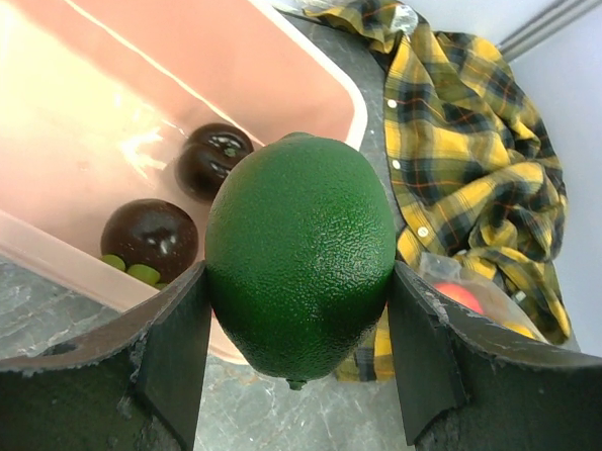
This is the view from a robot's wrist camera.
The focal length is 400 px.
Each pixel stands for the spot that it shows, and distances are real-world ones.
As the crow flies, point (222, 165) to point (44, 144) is 5.2 inches.
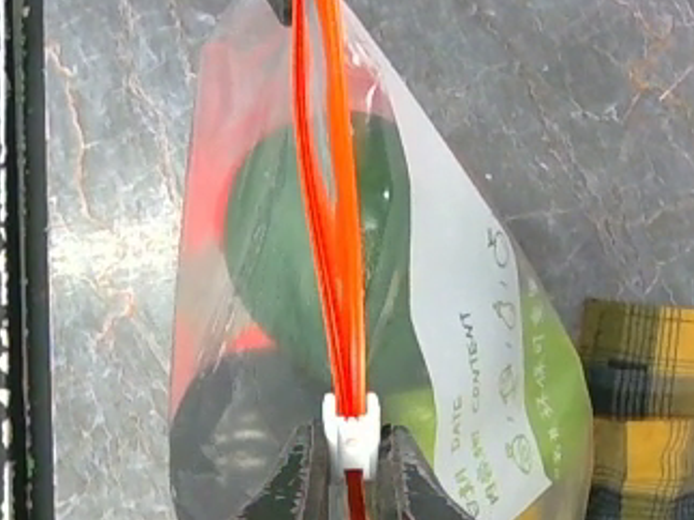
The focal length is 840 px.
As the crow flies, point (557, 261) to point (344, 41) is 9.9 inches.
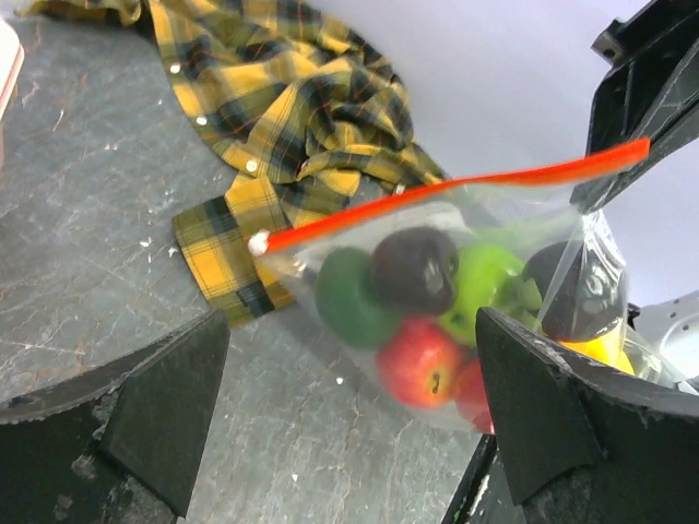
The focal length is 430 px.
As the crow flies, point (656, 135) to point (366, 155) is 16.0 inches.
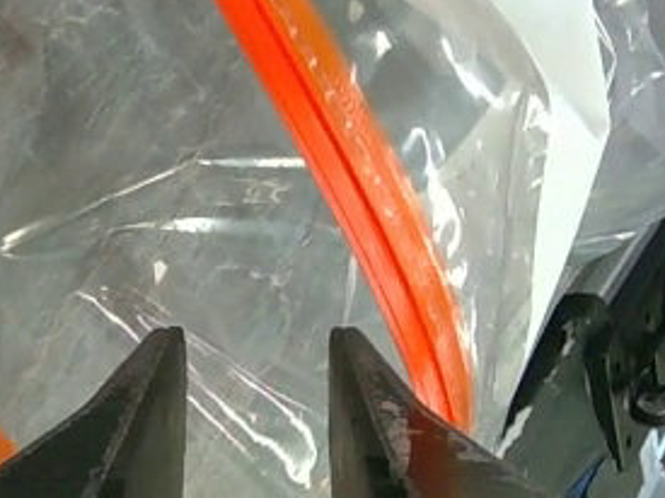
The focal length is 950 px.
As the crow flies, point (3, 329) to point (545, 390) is 9.9 inches.
